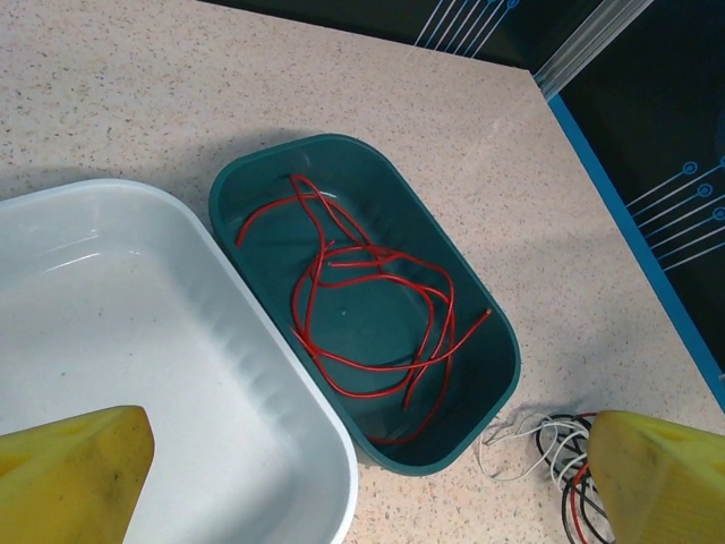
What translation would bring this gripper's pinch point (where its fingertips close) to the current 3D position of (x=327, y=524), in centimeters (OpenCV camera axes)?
(-2.0, 10.2, 14.2)

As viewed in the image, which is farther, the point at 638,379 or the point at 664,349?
the point at 664,349

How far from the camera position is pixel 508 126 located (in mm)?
608

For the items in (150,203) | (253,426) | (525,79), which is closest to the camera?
(150,203)

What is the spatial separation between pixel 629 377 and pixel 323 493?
39.1 centimetres

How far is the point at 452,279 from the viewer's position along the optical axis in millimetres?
363

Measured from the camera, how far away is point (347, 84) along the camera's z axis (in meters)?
0.495

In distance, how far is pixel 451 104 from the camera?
570mm

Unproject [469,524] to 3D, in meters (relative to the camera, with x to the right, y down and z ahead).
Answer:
(0.080, 0.189, 0.327)

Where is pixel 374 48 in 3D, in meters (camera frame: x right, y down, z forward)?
(0.015, -0.280, 0.551)

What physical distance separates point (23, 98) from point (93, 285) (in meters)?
0.161

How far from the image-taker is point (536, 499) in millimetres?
362

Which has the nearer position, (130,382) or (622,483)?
(622,483)

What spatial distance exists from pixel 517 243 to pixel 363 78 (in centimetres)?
26.0

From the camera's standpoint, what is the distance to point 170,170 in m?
0.350

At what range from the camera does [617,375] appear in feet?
1.566

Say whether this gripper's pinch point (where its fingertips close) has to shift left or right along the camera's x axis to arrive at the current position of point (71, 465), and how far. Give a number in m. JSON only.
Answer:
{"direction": "left", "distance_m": 0.048}

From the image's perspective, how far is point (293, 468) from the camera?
0.286 metres

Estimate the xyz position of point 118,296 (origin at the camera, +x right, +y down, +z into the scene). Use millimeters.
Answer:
(-160, 16, 288)

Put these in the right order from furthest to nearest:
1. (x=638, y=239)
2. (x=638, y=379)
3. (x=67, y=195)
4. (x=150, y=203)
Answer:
(x=638, y=239)
(x=638, y=379)
(x=150, y=203)
(x=67, y=195)

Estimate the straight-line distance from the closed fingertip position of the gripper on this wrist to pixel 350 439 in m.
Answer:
0.168

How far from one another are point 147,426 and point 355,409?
0.802 feet

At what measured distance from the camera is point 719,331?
0.587m

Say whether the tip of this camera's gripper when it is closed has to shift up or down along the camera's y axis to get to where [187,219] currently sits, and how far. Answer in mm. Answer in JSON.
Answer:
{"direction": "up", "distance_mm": 66}

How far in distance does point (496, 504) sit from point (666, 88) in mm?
607

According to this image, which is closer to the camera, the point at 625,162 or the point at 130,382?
the point at 130,382

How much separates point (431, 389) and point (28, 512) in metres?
0.322
